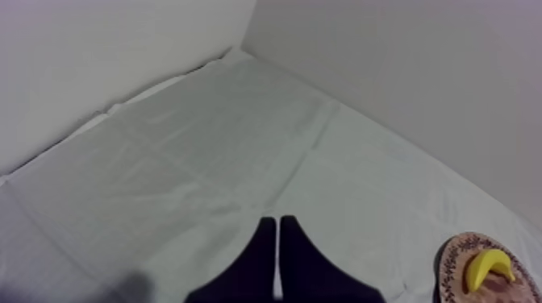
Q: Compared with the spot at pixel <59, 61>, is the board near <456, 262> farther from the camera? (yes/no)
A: Yes.
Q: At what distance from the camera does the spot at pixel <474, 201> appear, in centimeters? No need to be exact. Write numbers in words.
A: Fifty-seven centimetres.
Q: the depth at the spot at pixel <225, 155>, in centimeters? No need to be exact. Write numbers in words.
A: Forty-four centimetres.
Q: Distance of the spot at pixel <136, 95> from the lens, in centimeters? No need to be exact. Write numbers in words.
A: Forty-nine centimetres.
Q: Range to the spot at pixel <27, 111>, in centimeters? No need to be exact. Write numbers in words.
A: Twenty-nine centimetres.
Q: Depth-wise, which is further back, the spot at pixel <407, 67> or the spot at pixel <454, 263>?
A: The spot at pixel <407, 67>.
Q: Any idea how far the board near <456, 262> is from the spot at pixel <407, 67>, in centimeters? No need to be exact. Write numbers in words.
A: Forty centimetres.
